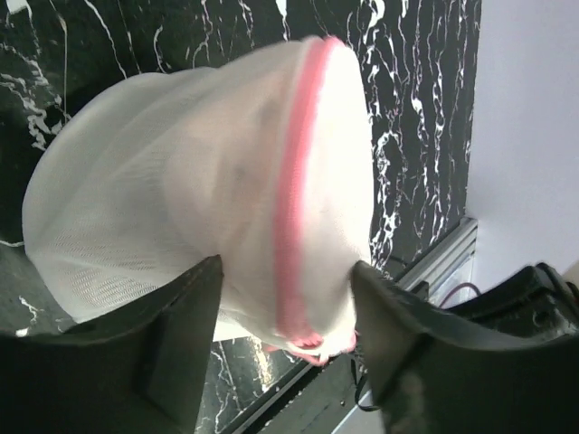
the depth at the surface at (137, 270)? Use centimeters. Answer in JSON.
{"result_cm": 16}
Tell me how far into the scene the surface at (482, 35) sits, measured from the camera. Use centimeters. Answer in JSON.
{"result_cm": 54}
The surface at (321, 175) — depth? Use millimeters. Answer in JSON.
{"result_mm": 127}
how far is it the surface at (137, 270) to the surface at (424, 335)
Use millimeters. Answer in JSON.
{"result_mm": 129}
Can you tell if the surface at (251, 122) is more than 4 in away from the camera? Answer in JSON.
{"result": true}
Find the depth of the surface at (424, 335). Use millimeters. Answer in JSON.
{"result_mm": 70}
